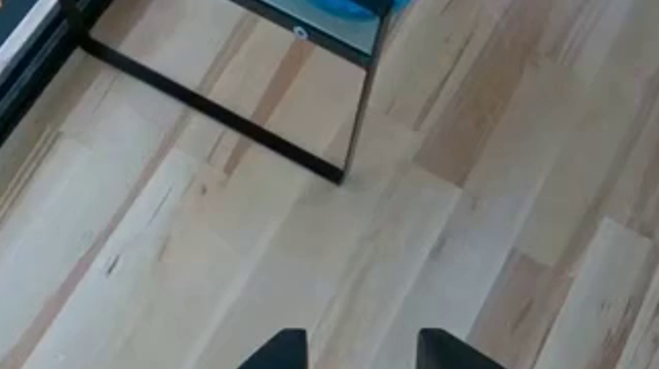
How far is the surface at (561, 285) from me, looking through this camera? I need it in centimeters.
approximately 41.7 cm
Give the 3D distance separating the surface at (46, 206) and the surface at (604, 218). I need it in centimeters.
approximately 35.8 cm
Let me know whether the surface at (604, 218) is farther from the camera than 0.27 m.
yes
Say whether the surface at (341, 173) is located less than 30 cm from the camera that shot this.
no
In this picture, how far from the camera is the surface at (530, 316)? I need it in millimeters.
approximately 409 mm
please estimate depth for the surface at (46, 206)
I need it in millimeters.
approximately 415 mm
